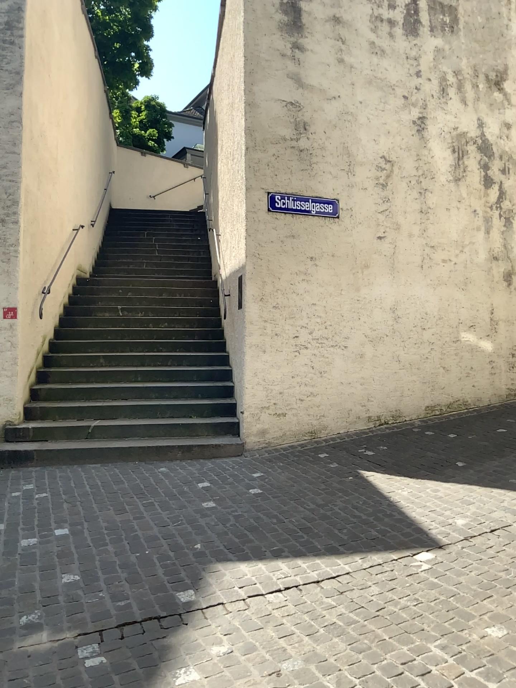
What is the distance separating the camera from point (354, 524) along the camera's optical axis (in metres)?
4.06

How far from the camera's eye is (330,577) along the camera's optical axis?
3305mm

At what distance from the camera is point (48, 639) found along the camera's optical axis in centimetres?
274

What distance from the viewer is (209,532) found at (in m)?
3.98

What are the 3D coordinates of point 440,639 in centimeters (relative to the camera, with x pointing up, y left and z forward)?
(-135, -82, 259)

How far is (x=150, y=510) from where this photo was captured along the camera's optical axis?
4332mm

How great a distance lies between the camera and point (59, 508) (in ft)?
14.3

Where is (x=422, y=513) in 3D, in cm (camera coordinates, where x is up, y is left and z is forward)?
(-125, -119, 419)

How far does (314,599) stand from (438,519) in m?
1.42

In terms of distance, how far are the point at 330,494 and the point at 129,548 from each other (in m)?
1.70

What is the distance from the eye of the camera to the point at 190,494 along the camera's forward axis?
4691 mm

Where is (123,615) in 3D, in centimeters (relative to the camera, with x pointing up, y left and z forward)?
(-140, 70, 294)

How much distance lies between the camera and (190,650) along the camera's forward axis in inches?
103

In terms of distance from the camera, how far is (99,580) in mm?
3303
